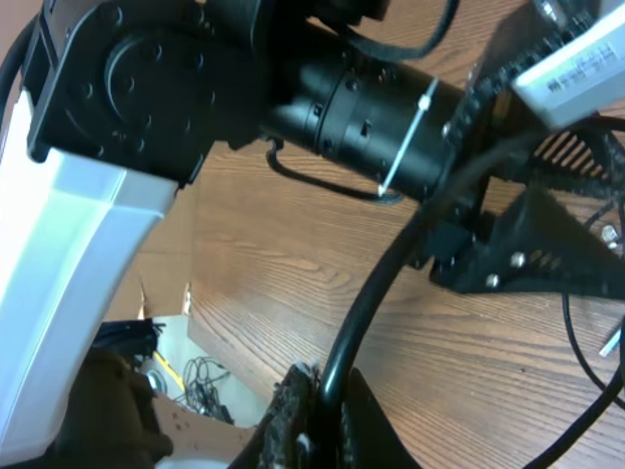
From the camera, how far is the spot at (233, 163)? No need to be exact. roughly 34 inches
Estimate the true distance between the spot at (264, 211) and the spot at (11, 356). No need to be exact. roughly 23 inches
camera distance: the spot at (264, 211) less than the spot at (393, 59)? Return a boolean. false
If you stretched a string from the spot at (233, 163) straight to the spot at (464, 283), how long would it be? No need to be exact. roughly 29 inches
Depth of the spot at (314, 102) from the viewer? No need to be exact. roughly 7 inches
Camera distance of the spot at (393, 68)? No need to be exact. roughly 7 inches
